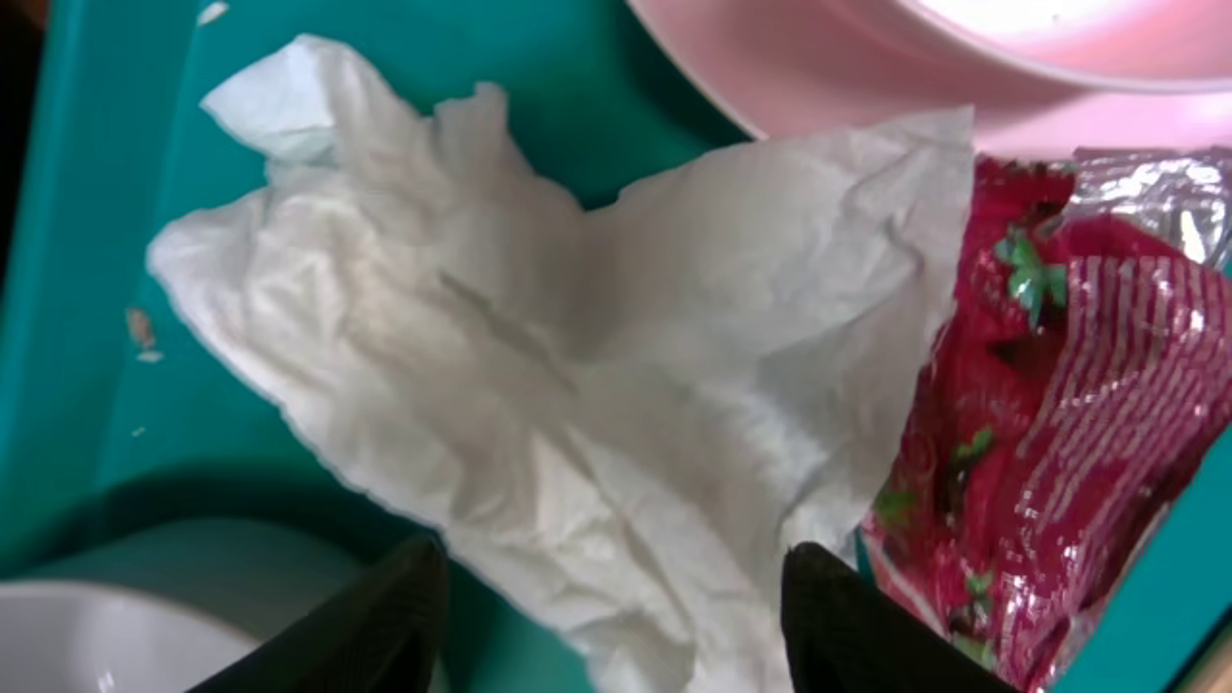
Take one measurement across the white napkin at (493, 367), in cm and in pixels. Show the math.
True span: about 11.6 cm
Endpoints: (200, 335), (905, 414)
Span in pixels = sqrt((905 - 200)^2 + (414 - 335)^2) = 709 px
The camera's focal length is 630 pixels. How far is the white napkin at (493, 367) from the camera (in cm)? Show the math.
Depth = focal length * true span / span in pixels = 630 * 11.6 / 709 = 10.3 cm
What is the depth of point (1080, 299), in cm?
8.5
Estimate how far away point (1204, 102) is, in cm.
10.6
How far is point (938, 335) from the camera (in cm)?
9.5
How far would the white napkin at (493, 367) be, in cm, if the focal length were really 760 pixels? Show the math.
Depth = focal length * true span / span in pixels = 760 * 11.6 / 709 = 12.4 cm
